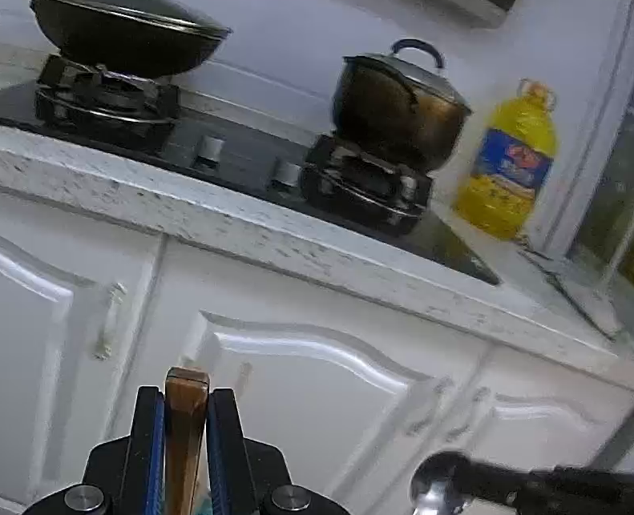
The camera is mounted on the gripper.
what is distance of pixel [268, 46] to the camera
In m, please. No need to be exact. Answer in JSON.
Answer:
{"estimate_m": 0.96}
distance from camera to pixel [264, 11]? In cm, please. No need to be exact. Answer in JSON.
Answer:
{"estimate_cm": 93}
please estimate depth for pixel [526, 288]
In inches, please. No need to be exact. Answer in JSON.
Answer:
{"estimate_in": 29}
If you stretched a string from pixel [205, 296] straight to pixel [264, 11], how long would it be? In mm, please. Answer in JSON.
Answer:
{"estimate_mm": 677}
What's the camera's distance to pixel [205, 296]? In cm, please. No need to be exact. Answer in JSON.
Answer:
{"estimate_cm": 54}
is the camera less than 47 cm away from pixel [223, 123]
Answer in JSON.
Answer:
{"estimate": false}
